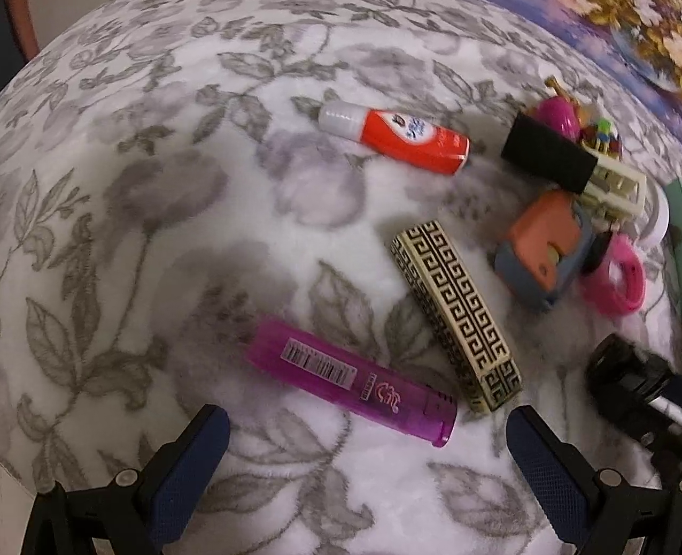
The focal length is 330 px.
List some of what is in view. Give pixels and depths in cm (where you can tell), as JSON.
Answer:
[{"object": "flower painting", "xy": [634, 36]}, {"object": "purple lighter", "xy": [351, 382], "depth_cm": 10.8}]

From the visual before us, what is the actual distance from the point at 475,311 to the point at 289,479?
0.095m

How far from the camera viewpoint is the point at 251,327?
121 millimetres

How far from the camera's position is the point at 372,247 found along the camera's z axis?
139mm

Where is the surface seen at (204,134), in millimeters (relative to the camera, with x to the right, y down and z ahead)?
(-73, -78, 153)

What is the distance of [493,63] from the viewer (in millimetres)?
222

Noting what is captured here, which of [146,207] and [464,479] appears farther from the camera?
[146,207]

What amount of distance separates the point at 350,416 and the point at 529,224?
116 millimetres

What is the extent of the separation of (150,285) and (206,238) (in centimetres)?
3.1

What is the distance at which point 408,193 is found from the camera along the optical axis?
0.152 m

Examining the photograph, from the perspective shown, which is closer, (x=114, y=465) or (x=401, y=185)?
(x=114, y=465)

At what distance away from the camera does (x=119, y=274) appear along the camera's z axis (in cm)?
12.2

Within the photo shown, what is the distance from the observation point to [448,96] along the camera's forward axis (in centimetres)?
18.9

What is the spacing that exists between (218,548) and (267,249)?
123 millimetres

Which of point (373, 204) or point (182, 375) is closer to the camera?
point (182, 375)

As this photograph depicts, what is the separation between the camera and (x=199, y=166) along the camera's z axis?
0.145 meters

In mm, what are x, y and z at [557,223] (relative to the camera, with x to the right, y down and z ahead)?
(106, -30, 136)

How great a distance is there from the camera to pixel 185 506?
0.215 ft
